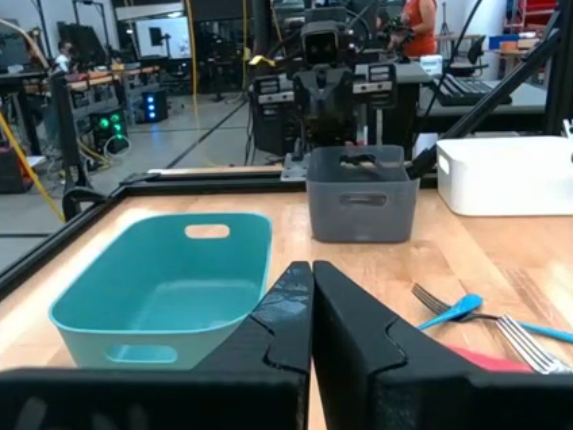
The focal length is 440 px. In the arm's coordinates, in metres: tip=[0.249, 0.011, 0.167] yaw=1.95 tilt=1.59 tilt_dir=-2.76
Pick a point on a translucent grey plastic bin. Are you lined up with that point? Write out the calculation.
Translucent grey plastic bin: pixel (361, 187)
Going straight down, the gripper lands: below the image
Error right in the image: about 0.095 m
Error up in the image: about 0.410 m
Image right, in the arm's axes = (cos(yaw), sin(yaw)) = (cos(1.95), sin(1.95)) = (-0.370, 0.929)
Image up, in the arm's axes = (-sin(yaw), cos(yaw)) = (-0.929, -0.370)
Move = error right * image right + error up * image up = 0.095 * (-0.370, 0.929) + 0.410 * (-0.929, -0.370) = (-0.416, -0.063) m
New position = tip + move = (0.249, 0.011) + (-0.416, -0.063) = (-0.167, -0.052) m
Length of the move = sqrt((-0.416)^2 + (-0.063)^2) = 0.421 m
Lined up (within 0.02 m)? 0.421 >= 0.02, so no
